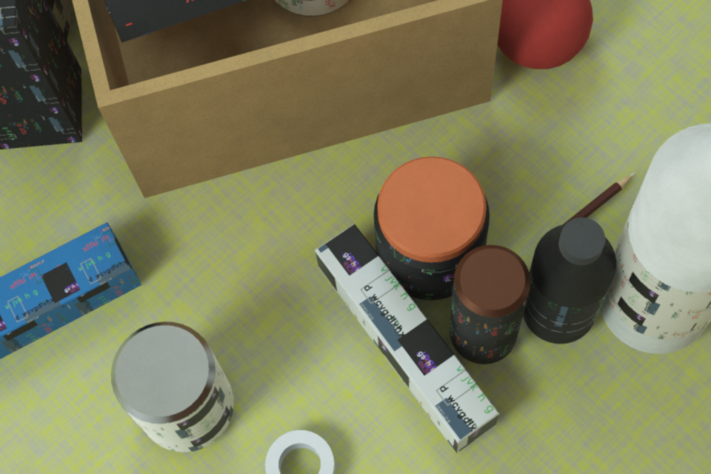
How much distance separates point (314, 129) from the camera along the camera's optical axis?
106.2cm

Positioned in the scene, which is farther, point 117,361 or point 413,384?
point 413,384

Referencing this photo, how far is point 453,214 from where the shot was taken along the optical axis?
96.7 centimetres

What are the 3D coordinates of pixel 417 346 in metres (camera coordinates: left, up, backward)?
(-0.047, -0.083, -0.992)

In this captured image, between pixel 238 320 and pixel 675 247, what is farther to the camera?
pixel 238 320

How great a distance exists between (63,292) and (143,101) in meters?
0.177

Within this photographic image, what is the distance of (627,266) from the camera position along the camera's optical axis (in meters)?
0.920

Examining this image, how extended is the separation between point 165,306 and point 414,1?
34.1cm

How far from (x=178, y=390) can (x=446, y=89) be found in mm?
333

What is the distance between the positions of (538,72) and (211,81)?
312mm

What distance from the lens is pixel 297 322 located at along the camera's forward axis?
3.436ft

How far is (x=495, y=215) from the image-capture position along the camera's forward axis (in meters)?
1.072

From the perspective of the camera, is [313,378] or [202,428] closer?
[202,428]

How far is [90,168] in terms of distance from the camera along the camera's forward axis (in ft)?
3.615

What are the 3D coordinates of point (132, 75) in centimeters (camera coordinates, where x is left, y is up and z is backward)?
(19.0, 13.8, -112.8)

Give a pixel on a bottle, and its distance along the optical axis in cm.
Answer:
(569, 281), 91.7 cm

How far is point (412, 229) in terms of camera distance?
964 mm

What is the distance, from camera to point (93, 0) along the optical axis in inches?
39.85
